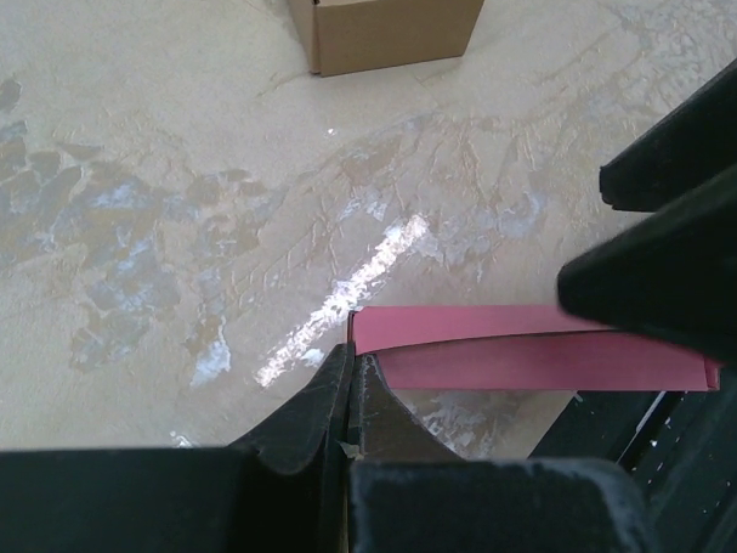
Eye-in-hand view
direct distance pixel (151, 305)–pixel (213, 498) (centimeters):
22.3
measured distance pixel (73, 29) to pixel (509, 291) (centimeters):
29.1
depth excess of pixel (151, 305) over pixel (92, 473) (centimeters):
20.1
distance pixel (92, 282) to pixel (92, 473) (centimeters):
23.4
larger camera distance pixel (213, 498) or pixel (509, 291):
pixel (509, 291)
